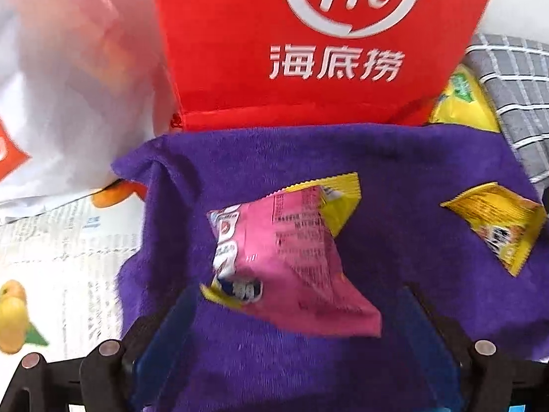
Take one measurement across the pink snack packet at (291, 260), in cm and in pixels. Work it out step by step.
Physical size ~ 7.5 cm
Edge pixels: (291, 191), (291, 332)
Size in pixels = 332 - 191 = 141 px
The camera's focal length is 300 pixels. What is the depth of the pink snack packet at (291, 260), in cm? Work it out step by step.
Distance from the camera = focal length * physical size / size in pixels = 300 * 7.5 / 141 = 16.0 cm
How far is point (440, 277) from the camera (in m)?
0.212
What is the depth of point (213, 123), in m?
0.218
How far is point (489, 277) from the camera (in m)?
0.214
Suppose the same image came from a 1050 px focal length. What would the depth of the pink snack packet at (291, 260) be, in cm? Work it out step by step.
Distance from the camera = focal length * physical size / size in pixels = 1050 * 7.5 / 141 = 55.9 cm
